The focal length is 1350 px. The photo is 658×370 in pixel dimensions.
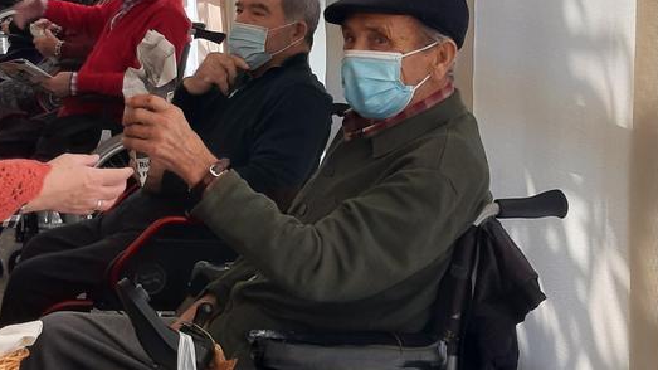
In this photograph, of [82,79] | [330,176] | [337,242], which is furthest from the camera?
[82,79]

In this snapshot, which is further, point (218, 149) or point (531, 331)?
point (218, 149)

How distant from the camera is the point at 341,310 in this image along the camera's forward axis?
6.81ft

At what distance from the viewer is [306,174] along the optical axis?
10.0 feet

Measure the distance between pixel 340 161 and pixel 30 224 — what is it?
2742mm

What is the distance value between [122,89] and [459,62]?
1.81m

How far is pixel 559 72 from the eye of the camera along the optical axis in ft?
7.20

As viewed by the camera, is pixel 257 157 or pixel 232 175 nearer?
pixel 232 175

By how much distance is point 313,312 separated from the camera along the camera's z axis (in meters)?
2.10

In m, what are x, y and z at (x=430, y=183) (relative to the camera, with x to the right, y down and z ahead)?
(0.15, 0.00, 1.97)

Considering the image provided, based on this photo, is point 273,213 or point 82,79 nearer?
point 273,213

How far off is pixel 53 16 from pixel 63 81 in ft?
4.04

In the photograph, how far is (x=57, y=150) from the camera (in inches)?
171

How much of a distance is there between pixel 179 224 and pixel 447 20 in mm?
998

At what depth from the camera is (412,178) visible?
199 centimetres

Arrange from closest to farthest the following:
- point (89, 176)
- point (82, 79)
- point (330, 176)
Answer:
point (89, 176)
point (330, 176)
point (82, 79)

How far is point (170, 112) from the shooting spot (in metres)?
2.04

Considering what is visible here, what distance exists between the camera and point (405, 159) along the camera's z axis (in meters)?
2.06

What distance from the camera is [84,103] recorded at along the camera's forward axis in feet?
14.7

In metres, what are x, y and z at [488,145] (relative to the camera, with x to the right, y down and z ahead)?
(0.30, -0.07, 2.57)

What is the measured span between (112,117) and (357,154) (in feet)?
7.46

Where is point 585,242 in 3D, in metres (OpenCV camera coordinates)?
(0.39, 0.09, 2.11)

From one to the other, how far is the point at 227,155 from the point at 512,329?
4.41 ft
